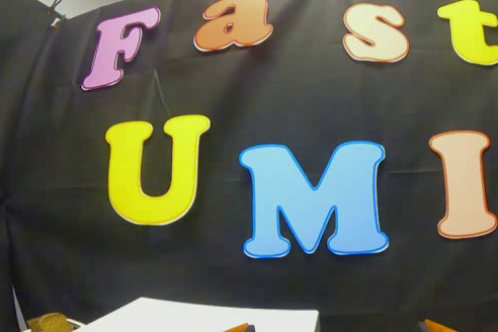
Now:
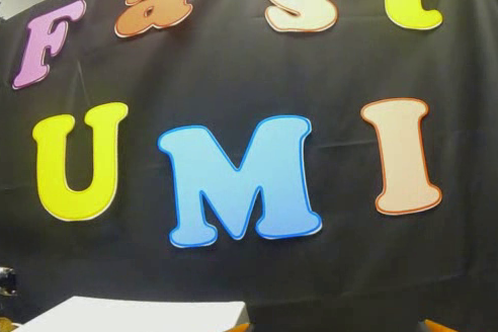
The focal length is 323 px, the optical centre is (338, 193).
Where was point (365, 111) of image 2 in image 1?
[433, 142]
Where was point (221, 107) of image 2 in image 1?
[300, 129]
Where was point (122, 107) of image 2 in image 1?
[204, 120]
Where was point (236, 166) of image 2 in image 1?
[313, 185]
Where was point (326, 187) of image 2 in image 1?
[394, 210]
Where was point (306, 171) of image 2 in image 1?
[377, 194]
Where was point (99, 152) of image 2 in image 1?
[179, 161]
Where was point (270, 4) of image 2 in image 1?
[347, 32]
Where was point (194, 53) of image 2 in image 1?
[275, 73]
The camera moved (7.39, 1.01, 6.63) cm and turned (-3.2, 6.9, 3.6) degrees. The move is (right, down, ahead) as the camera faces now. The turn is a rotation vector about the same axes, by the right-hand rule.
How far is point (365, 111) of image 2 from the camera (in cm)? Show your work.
Same point in image 1: (433, 142)
Lens distortion: too large to triangulate
Depth by eye ≈ 71.9 cm
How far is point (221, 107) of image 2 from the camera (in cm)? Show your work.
Same point in image 1: (300, 129)
Lens distortion: too large to triangulate
Depth by eye ≈ 67.4 cm
